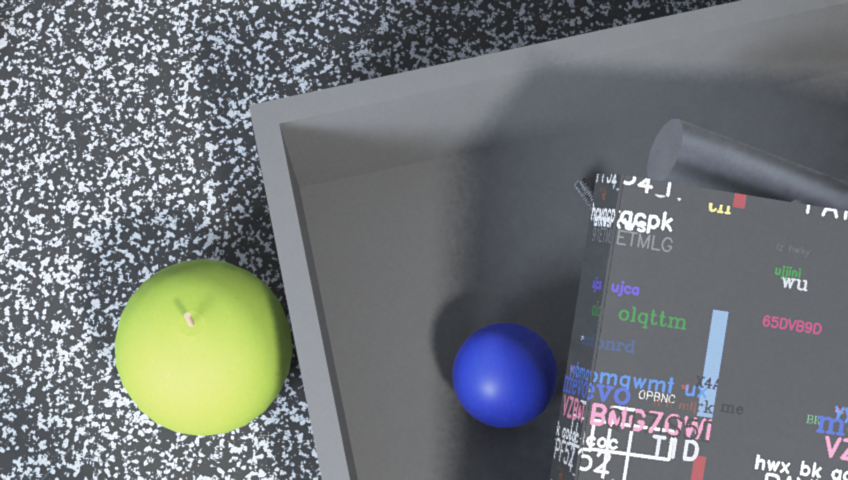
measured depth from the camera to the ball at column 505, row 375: 930 mm
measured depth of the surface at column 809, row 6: 938 mm
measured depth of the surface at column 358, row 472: 962 mm
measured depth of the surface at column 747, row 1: 940 mm
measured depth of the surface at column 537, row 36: 1022 mm
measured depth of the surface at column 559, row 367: 971 mm
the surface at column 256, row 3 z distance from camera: 1035 mm
